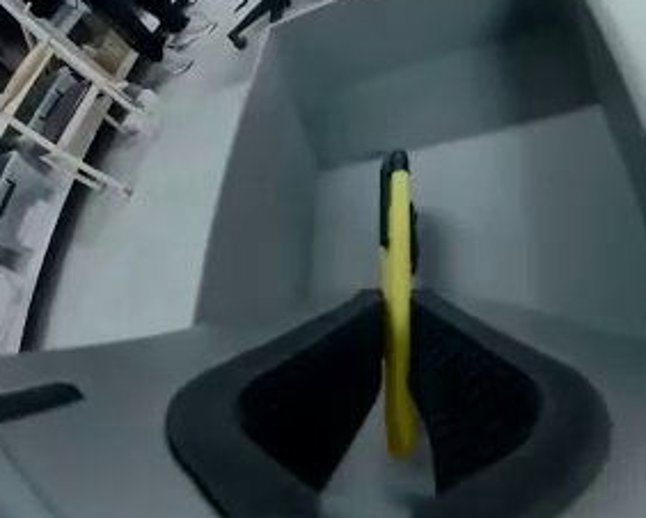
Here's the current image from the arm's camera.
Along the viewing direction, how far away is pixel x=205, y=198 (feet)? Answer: 4.2
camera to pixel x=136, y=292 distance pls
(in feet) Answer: 4.4
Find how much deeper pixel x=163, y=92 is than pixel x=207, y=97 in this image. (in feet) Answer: 0.7
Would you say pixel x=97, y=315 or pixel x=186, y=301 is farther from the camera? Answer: pixel x=97, y=315
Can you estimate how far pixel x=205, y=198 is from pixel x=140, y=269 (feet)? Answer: 1.3
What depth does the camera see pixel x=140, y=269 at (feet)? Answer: 4.5
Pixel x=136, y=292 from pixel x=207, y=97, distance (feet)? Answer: 2.9
